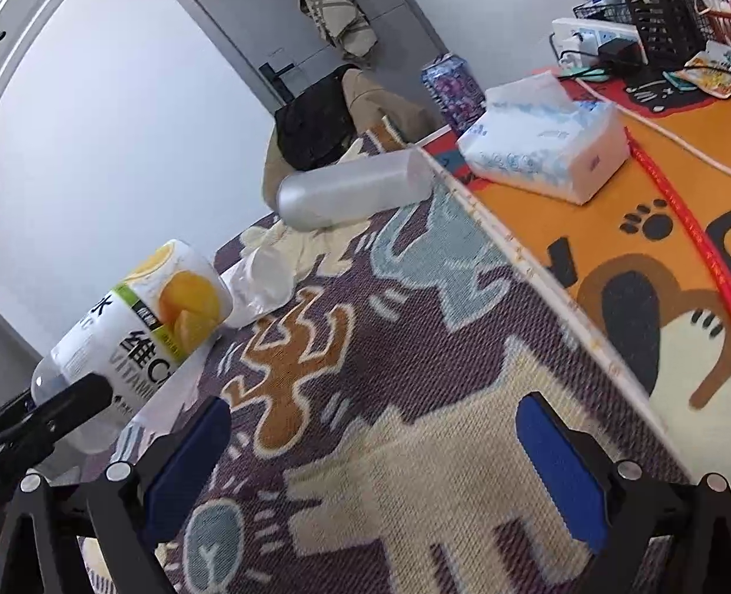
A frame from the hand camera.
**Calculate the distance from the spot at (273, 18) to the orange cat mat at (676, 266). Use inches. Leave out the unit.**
70.5

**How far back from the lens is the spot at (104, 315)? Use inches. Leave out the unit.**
6.1

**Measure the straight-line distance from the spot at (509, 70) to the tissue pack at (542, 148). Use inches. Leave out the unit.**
47.7

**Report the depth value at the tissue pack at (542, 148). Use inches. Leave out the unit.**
9.0

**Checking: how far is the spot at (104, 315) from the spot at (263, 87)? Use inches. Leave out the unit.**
65.9

